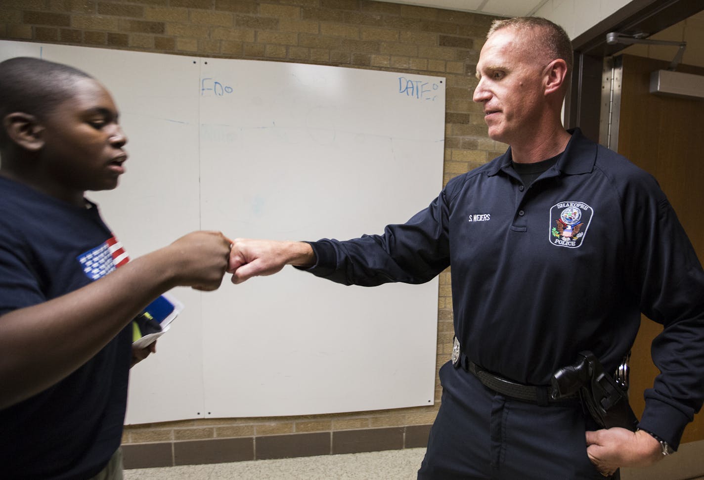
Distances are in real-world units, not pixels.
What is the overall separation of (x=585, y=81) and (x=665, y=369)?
1681 mm

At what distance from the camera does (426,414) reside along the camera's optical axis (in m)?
2.72

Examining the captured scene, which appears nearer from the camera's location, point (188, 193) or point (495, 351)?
point (495, 351)

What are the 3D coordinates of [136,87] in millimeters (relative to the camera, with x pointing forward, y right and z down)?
(2254, -1127, -798)

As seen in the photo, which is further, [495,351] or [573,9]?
[573,9]

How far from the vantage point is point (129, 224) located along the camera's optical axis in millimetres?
2312

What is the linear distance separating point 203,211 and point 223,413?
1.16 m

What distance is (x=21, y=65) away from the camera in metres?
0.76

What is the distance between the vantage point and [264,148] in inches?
94.3

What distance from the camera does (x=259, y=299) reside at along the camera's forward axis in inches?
96.5

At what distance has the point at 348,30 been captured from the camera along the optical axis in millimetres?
2473

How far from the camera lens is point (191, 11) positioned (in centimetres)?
231

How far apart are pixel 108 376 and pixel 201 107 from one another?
71.4 inches

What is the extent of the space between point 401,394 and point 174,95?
2.15 meters

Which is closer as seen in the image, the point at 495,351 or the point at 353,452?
the point at 495,351

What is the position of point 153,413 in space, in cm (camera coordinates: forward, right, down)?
(241, -111, 97)

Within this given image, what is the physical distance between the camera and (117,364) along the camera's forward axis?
873 millimetres

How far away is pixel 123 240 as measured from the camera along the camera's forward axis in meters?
2.32

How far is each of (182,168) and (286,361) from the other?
1222 millimetres

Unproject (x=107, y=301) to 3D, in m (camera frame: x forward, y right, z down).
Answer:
(0.63, -0.36, 0.09)

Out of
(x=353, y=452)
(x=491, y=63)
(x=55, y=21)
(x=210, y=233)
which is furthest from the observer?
(x=353, y=452)

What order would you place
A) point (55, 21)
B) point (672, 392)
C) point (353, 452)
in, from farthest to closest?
point (353, 452), point (55, 21), point (672, 392)

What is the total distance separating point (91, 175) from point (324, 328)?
73.3 inches
